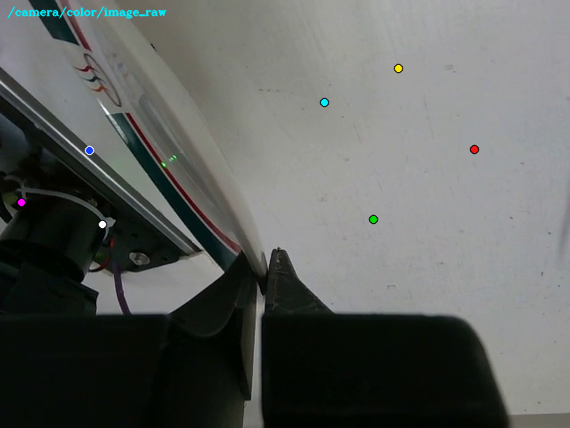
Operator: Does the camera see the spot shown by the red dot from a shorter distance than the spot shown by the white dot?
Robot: yes
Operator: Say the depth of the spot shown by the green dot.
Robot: approx. 28.8 centimeters
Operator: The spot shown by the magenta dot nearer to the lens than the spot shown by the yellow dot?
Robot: no
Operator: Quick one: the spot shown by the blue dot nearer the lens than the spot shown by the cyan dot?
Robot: no
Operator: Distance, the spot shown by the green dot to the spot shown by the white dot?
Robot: approx. 22.4 centimeters
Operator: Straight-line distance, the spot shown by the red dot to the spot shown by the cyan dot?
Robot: approx. 10.9 centimeters
